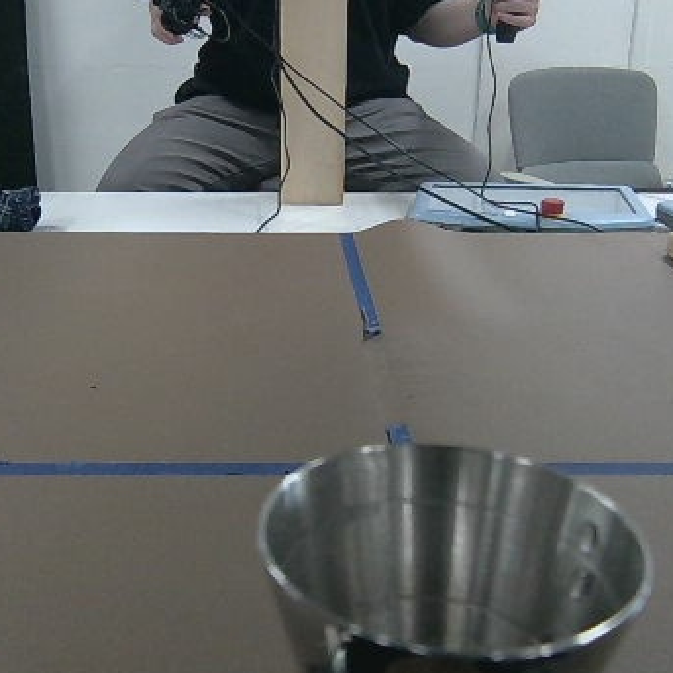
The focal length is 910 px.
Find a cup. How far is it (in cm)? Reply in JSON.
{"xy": [458, 593], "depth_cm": 13.6}
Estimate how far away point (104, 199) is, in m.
1.386
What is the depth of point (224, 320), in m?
0.546
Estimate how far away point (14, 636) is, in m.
0.273
